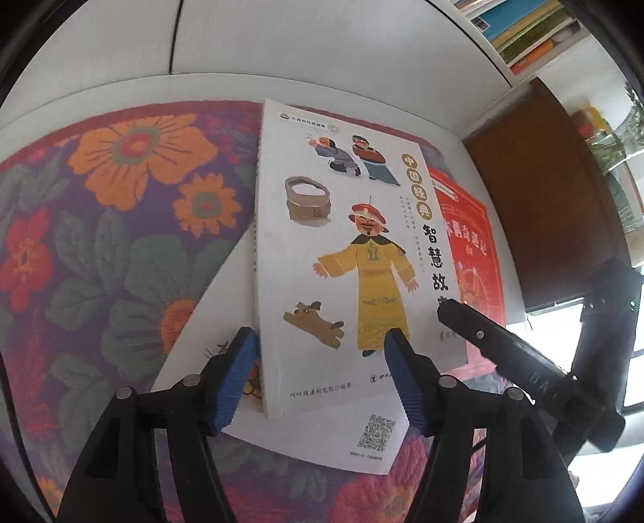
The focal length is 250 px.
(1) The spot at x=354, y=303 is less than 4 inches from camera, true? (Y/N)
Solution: N
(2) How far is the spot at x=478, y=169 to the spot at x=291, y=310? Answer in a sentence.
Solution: The vector from the spot at x=478, y=169 to the spot at x=291, y=310 has a length of 18.3 inches.
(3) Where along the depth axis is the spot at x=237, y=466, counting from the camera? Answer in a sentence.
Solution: The spot at x=237, y=466 appears at a camera distance of 3.9 inches.
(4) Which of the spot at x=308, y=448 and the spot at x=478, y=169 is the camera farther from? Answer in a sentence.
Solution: Of the pair the spot at x=308, y=448 and the spot at x=478, y=169, the one farther out is the spot at x=478, y=169.
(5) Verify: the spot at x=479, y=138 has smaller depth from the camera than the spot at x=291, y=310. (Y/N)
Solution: N
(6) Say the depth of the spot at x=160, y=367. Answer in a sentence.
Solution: The camera's distance to the spot at x=160, y=367 comes out to 4.0 inches.
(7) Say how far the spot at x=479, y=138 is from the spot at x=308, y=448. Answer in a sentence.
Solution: Measured point to point, the spot at x=479, y=138 and the spot at x=308, y=448 are 21.6 inches apart.
